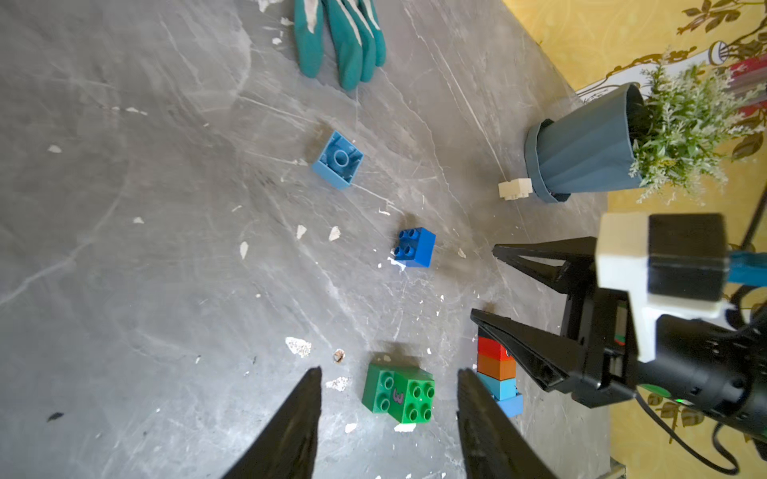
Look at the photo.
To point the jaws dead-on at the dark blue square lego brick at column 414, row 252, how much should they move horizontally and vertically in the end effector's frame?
2.7 centimeters to the right, 3.9 centimeters down
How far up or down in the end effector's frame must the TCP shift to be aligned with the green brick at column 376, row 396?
12.8 centimeters down
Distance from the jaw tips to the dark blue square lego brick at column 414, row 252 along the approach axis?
15.2 centimeters
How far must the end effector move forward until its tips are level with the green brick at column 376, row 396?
8.0 centimeters
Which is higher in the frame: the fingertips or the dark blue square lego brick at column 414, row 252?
the dark blue square lego brick at column 414, row 252
